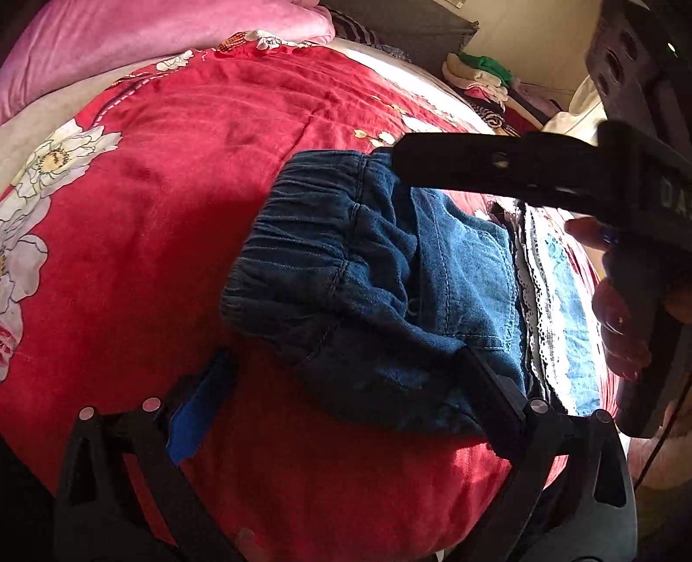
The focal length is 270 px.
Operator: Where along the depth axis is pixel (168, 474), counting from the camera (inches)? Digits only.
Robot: 1.5
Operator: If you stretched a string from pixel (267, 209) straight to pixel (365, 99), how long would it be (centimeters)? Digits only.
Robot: 30.8
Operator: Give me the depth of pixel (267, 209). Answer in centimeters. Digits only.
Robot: 9.5
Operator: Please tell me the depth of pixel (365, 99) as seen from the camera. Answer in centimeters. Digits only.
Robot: 30.4
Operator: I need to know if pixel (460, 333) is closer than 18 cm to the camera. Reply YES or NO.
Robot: YES
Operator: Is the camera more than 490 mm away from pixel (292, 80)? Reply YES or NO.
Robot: NO
